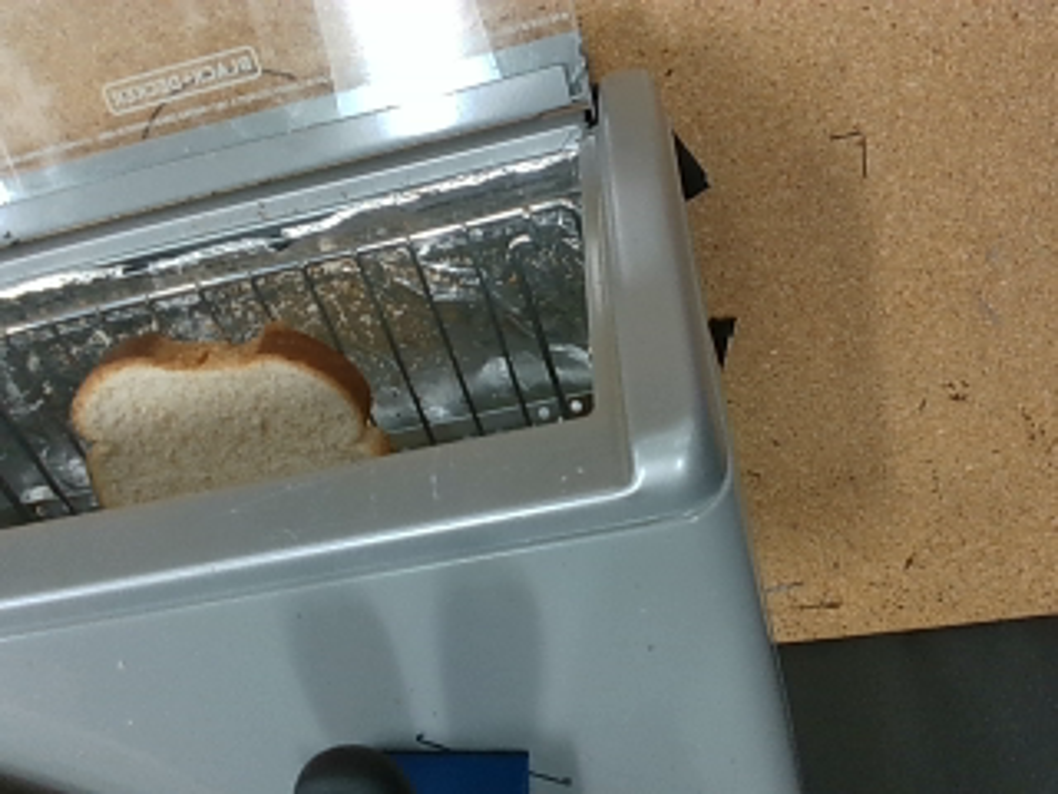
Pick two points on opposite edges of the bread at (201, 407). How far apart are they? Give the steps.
True span: about 9.7 cm
Endpoints: (78, 431), (361, 378)
Apparent span = sqrt((361 - 78)^2 + (431 - 378)^2) = 288 px
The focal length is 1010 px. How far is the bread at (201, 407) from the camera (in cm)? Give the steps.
Distance from the camera = focal length * true span / apparent span = 1010 * 9.7 / 288 = 34.0 cm
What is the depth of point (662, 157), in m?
0.296
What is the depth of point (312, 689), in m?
0.264
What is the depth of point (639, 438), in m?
0.227
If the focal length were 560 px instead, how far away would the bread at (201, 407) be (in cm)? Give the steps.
Distance from the camera = focal length * true span / apparent span = 560 * 9.7 / 288 = 18.9 cm
